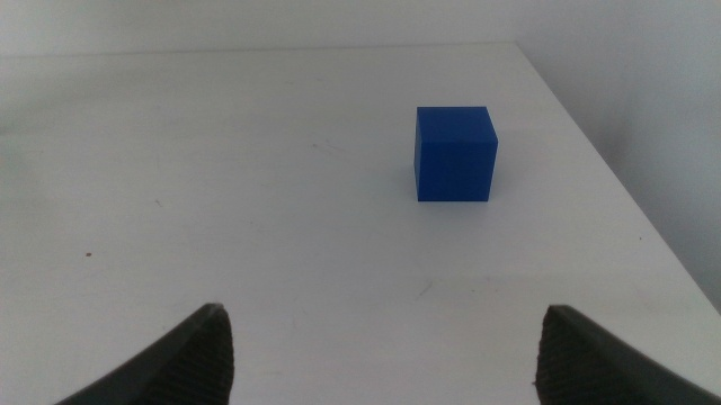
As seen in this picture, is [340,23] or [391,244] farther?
[340,23]

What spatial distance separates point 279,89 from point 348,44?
0.129m

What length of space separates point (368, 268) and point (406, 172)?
0.109 metres

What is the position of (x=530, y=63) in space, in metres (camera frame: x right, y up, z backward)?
(0.207, 0.169, -0.626)

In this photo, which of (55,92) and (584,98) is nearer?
(55,92)

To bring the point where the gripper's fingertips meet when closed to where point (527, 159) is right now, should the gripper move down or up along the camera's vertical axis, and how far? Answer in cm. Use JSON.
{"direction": "up", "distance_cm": 6.6}

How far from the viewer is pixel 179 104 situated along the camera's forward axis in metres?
0.497

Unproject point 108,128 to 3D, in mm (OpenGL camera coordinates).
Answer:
(-226, 65, -460)

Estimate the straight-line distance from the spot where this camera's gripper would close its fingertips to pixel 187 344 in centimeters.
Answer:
4.6

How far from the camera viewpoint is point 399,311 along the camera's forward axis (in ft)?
0.954

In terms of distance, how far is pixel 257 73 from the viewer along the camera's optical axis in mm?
552

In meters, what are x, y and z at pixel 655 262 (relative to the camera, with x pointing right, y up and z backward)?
(0.182, -0.038, -0.316)

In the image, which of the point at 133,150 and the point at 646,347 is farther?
the point at 133,150

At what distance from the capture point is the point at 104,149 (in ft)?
1.419

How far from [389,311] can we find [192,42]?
0.449m

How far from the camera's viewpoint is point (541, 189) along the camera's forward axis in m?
0.380

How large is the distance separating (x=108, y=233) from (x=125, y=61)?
1.004ft

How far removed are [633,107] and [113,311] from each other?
0.574 metres

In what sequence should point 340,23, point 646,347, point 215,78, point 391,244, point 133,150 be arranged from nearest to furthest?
point 646,347, point 391,244, point 133,150, point 215,78, point 340,23

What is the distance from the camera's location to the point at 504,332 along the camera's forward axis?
0.911 ft

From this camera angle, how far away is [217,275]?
1.036ft

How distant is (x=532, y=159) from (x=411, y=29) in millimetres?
260

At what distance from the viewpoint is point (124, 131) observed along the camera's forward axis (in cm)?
45.6

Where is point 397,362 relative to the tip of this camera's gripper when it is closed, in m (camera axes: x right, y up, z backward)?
(0.012, -0.052, -0.145)

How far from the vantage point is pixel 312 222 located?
13.95 inches

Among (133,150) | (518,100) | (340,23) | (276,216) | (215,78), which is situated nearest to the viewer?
(276,216)

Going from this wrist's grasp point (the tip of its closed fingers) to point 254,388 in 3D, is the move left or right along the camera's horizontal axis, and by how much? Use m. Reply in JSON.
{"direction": "left", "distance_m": 0.059}
